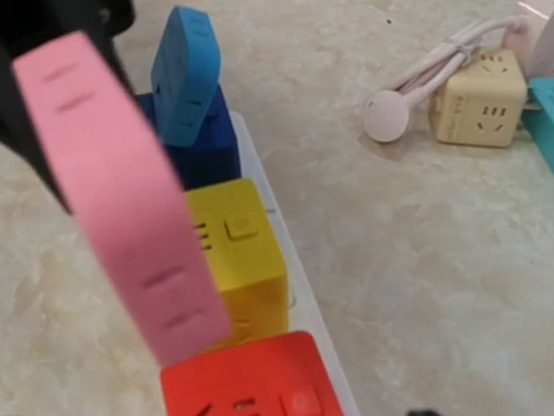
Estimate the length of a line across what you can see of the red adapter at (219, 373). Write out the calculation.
Real span ~ 5.8 cm
Edge pixels: (161, 373), (326, 373)
Span in the image = 326 - 161 = 165 px
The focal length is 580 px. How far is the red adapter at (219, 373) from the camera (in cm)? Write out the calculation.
Depth = focal length * real span / span in the image = 580 * 5.8 / 165 = 20.4 cm
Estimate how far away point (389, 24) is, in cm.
54.1
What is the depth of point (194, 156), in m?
0.290
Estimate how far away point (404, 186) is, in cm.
38.3
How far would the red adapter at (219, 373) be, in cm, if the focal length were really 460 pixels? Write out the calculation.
Depth = focal length * real span / span in the image = 460 * 5.8 / 165 = 16.2 cm
